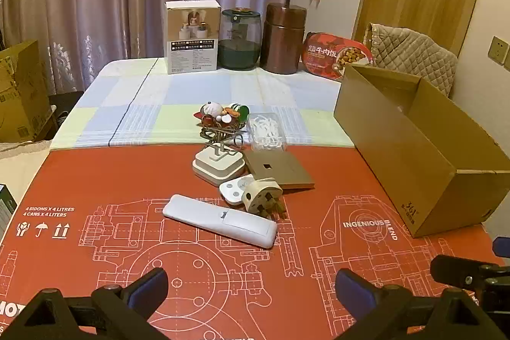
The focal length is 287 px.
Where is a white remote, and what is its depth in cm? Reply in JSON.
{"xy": [219, 220], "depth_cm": 34.6}
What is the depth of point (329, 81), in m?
0.735
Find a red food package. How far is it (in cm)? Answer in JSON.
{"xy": [336, 55], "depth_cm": 70.0}
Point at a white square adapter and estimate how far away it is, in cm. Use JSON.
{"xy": [218, 164], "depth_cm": 40.0}
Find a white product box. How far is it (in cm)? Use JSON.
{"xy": [193, 37], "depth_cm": 61.0}
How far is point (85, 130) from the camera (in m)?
0.475
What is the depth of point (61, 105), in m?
1.358
